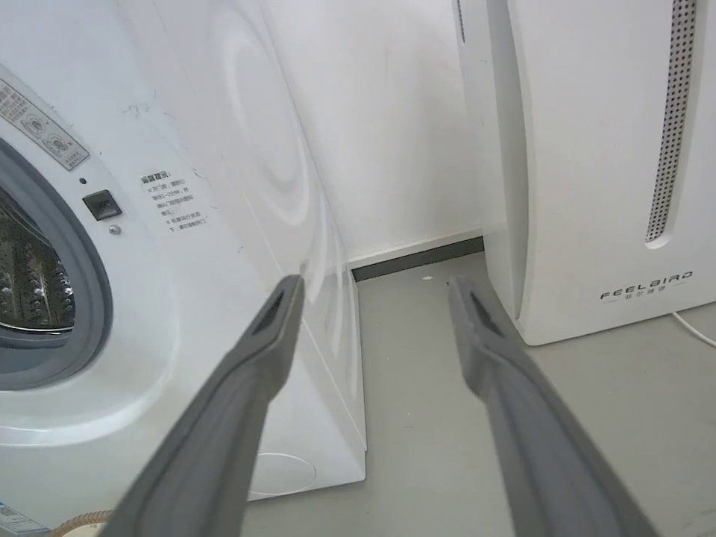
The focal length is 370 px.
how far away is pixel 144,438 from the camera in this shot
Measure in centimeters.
44.0 centimeters.
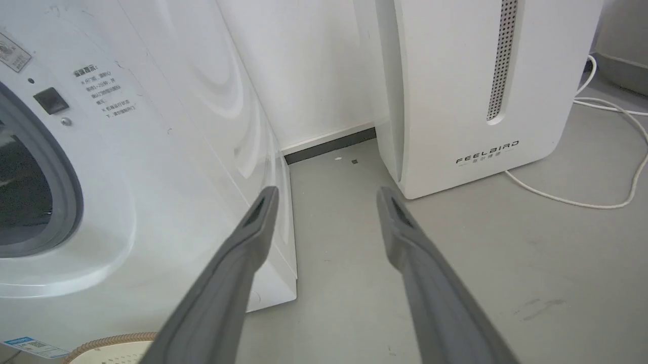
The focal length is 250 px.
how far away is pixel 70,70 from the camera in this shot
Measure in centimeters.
20.2 centimeters.
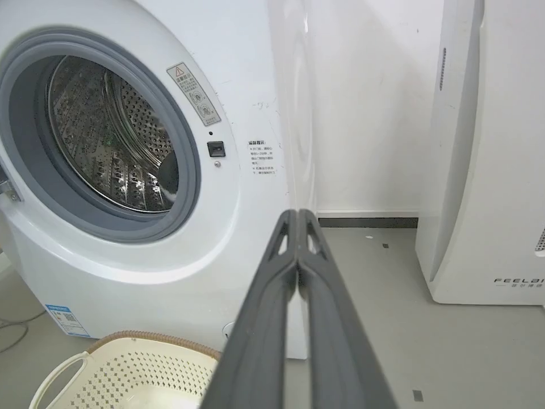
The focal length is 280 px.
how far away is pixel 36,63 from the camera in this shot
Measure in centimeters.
41.0 centimeters.
